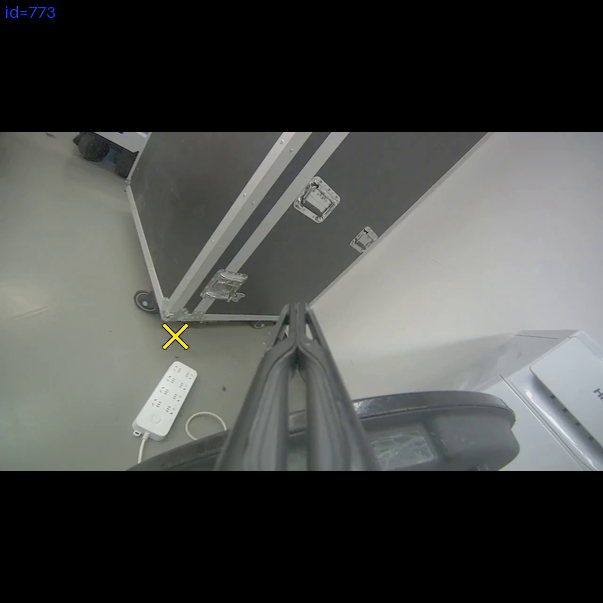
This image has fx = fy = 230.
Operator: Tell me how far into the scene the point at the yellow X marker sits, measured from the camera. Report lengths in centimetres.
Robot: 82.5 cm
